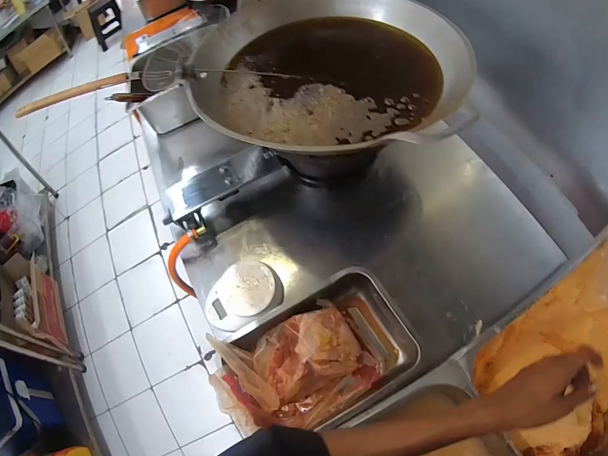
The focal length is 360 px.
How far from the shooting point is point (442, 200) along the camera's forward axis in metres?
0.721

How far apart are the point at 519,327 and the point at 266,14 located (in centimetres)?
80.7

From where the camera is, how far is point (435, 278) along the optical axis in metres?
0.647

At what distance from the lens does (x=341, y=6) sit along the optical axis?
2.209ft

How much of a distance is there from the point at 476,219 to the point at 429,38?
394mm

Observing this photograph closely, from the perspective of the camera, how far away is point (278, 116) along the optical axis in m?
0.561

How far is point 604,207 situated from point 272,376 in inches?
31.85

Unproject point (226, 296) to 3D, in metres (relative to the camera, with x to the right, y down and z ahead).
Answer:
(-0.146, 0.124, 0.639)

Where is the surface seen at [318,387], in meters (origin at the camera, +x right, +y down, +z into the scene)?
(0.015, 0.277, 0.579)

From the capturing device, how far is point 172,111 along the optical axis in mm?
820

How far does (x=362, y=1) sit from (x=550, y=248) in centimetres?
68.8

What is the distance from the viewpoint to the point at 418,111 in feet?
1.769

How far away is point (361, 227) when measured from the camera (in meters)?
0.733

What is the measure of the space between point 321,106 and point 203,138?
0.400 meters

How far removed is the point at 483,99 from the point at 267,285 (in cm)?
69.7

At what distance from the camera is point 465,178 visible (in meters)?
0.730

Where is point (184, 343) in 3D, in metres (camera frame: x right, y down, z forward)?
(-0.555, 0.502, 1.475)

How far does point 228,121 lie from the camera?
1.899 feet
